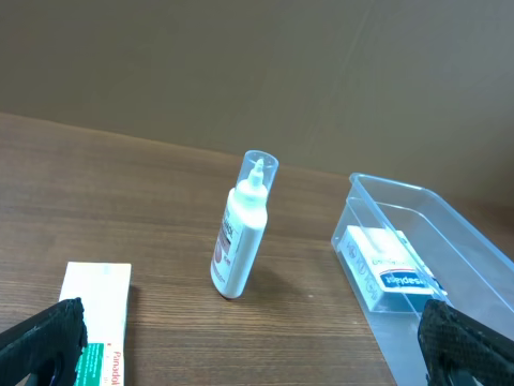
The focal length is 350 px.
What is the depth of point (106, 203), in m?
0.41
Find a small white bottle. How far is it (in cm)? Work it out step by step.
Location: (245, 218)
Edges: (223, 219), (263, 230)
Size in pixels = √((263 - 223)² + (230 - 219)²) = 41 px
Actual size ≈ 3.7 cm
Distance from the camera = focal length · actual size / size in pixels = 350 · 3.7 / 41 = 31.6 cm
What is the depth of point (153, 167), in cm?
51.0
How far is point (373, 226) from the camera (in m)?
0.37
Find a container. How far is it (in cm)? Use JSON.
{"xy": [393, 208], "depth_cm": 46.4}
